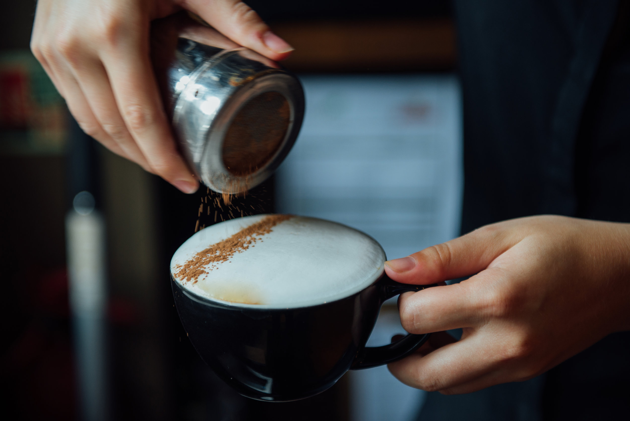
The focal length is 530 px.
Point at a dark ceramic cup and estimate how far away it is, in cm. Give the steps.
Location: (292, 341)
Edges: (194, 344), (428, 335)
Span in the image = √((428 − 194)² + (344 − 335)²) = 234 px
Actual span ≈ 11.2 cm
Distance = focal length × actual span ÷ span in the image = 530 × 11.2 ÷ 234 = 25.4 cm
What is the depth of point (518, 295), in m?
0.25
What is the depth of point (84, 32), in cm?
26.4
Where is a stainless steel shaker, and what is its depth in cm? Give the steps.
Location: (232, 113)
Edges: (189, 39), (264, 179)
Span in the image = √((264 − 189)² + (179 − 39)²) = 159 px
Actual span ≈ 7.9 cm
Distance = focal length × actual span ÷ span in the image = 530 × 7.9 ÷ 159 = 26.3 cm
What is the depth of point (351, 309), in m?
0.25
